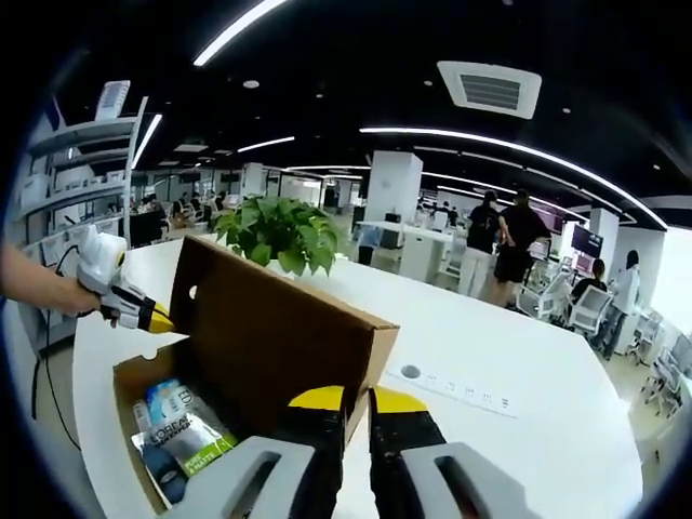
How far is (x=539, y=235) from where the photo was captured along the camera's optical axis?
1.954 m

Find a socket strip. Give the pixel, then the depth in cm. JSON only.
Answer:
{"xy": [454, 391], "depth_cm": 37.2}

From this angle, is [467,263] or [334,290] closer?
[334,290]

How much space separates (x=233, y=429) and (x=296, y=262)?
45.5 cm

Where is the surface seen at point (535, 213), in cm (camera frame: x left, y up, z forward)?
(-205.0, 74.6, 192.0)

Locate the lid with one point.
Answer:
[270,335]

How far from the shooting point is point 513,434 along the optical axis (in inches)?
10.08

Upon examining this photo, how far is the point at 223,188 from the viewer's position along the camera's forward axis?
518.3 centimetres

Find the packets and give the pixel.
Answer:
[184, 435]

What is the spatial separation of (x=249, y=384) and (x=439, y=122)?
13.572 feet

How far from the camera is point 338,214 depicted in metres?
5.535

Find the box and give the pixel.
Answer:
(123,395)

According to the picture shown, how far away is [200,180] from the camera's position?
4730 mm

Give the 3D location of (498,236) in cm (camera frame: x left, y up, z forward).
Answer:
(-170.4, 50.9, 229.5)

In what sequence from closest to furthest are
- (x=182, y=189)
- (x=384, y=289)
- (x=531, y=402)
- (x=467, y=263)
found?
(x=531, y=402), (x=384, y=289), (x=467, y=263), (x=182, y=189)

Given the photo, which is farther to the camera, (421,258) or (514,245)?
(421,258)

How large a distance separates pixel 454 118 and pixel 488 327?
3.513 meters

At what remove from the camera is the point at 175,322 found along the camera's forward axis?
0.259 metres

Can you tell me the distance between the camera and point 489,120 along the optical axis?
2.348m

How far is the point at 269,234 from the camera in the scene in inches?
21.25

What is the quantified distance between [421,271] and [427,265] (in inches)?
5.27
